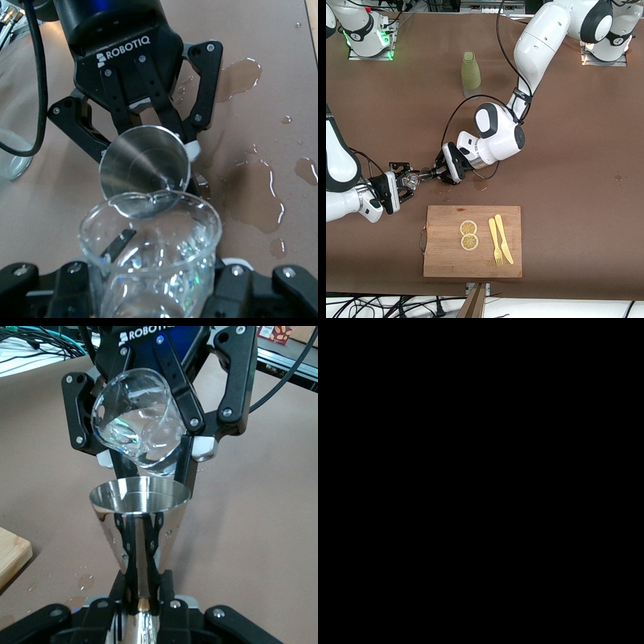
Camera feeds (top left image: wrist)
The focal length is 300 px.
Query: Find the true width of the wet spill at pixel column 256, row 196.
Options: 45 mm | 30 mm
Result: 45 mm
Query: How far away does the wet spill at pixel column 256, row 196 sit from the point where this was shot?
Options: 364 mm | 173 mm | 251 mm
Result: 251 mm
